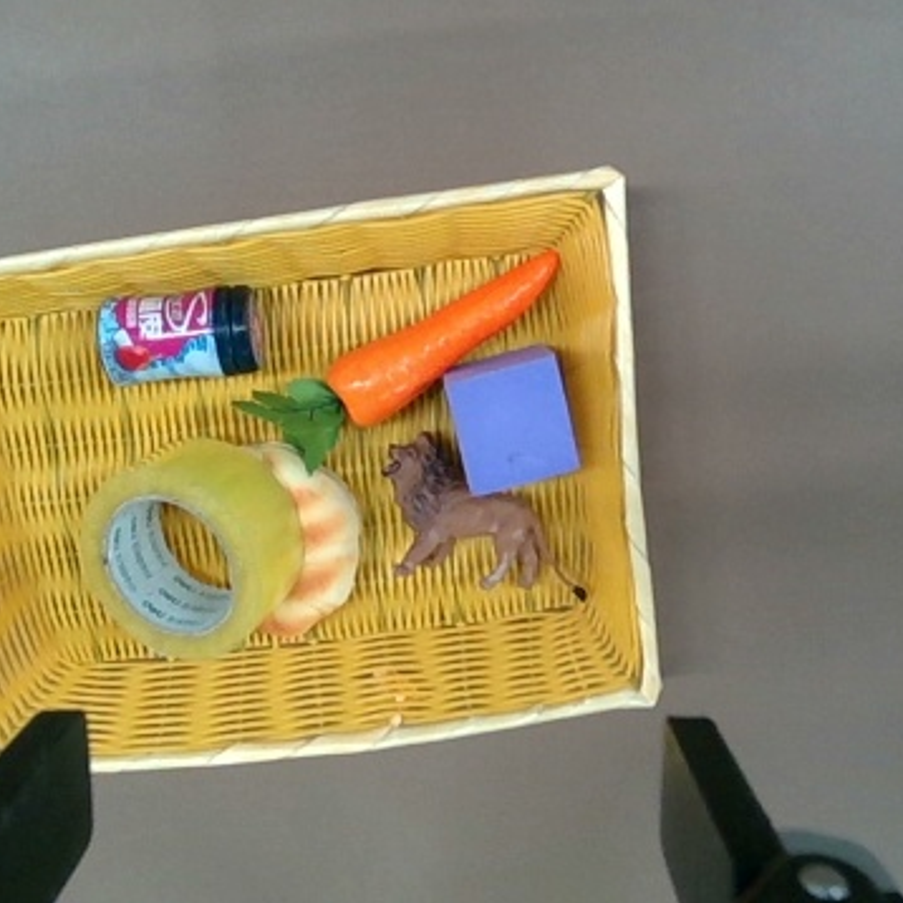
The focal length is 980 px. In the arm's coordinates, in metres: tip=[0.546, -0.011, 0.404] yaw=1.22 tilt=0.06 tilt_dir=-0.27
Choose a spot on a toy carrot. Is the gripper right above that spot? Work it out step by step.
Toy carrot: at (384, 374)
Where the gripper would land: (419, 373)
Offset right in the image: about -0.018 m
Offset up in the image: about 0.001 m
Image right, in the arm's axes = (cos(yaw), sin(yaw)) = (cos(1.22), sin(1.22)) = (0.344, 0.939)
Image up, in the arm's axes = (-sin(yaw), cos(yaw)) = (-0.939, 0.344)
Move = offset right * image right + offset up * image up = -0.018 * (0.344, 0.939) + 0.001 * (-0.939, 0.344) = (-0.007, -0.017) m
New position = tip + move = (0.546, -0.011) + (-0.007, -0.017) = (0.539, -0.028) m
Length of the move = sqrt((-0.007)^2 + (-0.017)^2) = 0.018 m
Lined up (within 0.02 m)? 0.018 < 0.02, so yes
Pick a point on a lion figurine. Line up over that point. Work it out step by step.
Lion figurine: at (435, 500)
Where the gripper would land: (419, 373)
Offset right in the image: about 0.007 m
Offset up in the image: about -0.073 m
Image right, in the arm's axes = (cos(yaw), sin(yaw)) = (cos(1.22), sin(1.22)) = (0.344, 0.939)
Image up, in the arm's axes = (-sin(yaw), cos(yaw)) = (-0.939, 0.344)
Move = offset right * image right + offset up * image up = 0.007 * (0.344, 0.939) + (-0.073) * (-0.939, 0.344) = (0.071, -0.019) m
New position = tip + move = (0.546, -0.011) + (0.071, -0.019) = (0.617, -0.030) m
Length of the move = sqrt(0.071^2 + (-0.019)^2) = 0.073 m
Lined up before moving (within 0.02 m)? 0.073 >= 0.02, so no
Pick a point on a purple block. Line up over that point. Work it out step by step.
Purple block: at (508, 399)
Where the gripper would land: (419, 373)
Offset right in the image: about 0.046 m
Offset up in the image: about -0.011 m
Image right, in the arm's axes = (cos(yaw), sin(yaw)) = (cos(1.22), sin(1.22)) = (0.344, 0.939)
Image up, in the arm's axes = (-sin(yaw), cos(yaw)) = (-0.939, 0.344)
Move = offset right * image right + offset up * image up = 0.046 * (0.344, 0.939) + (-0.011) * (-0.939, 0.344) = (0.026, 0.039) m
New position = tip + move = (0.546, -0.011) + (0.026, 0.039) = (0.572, 0.028) m
Length of the move = sqrt(0.026^2 + 0.039^2) = 0.047 m
Lined up before moving (within 0.02 m)? 0.047 >= 0.02, so no
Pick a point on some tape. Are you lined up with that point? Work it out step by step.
Tape: at (177, 614)
Where the gripper would land: (419, 373)
Offset right in the image: about -0.136 m
Offset up in the image: about -0.132 m
Image right, in the arm's axes = (cos(yaw), sin(yaw)) = (cos(1.22), sin(1.22)) = (0.344, 0.939)
Image up, in the arm's axes = (-sin(yaw), cos(yaw)) = (-0.939, 0.344)
Move = offset right * image right + offset up * image up = -0.136 * (0.344, 0.939) + (-0.132) * (-0.939, 0.344) = (0.077, -0.173) m
New position = tip + move = (0.546, -0.011) + (0.077, -0.173) = (0.623, -0.184) m
Length of the move = sqrt(0.077^2 + (-0.173)^2) = 0.189 m
Lined up (within 0.02 m)? 0.189 >= 0.02, so no
